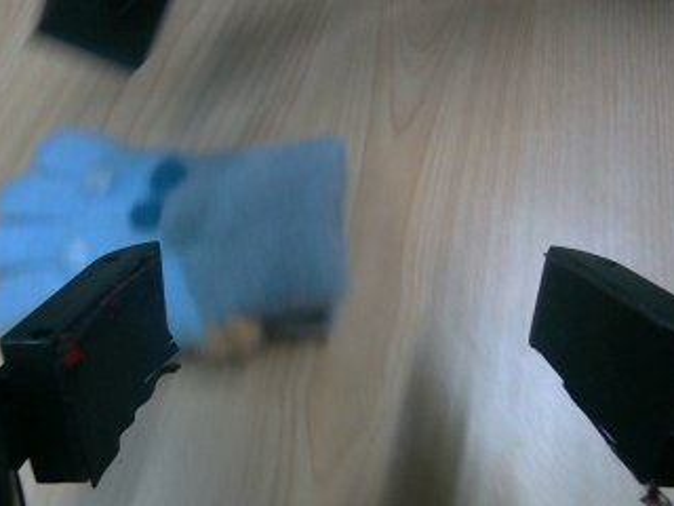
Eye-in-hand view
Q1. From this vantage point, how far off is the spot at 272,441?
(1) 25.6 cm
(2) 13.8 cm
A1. (2) 13.8 cm

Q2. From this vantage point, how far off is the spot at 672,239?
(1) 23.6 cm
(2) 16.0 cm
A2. (2) 16.0 cm

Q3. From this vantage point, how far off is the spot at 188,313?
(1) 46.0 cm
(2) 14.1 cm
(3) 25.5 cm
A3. (2) 14.1 cm

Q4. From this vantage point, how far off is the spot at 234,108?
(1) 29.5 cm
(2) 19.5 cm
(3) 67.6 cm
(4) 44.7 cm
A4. (2) 19.5 cm

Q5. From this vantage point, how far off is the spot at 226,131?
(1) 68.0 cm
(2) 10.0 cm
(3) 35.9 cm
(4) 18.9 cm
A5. (4) 18.9 cm

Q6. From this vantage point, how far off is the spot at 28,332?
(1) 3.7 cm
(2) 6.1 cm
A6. (2) 6.1 cm

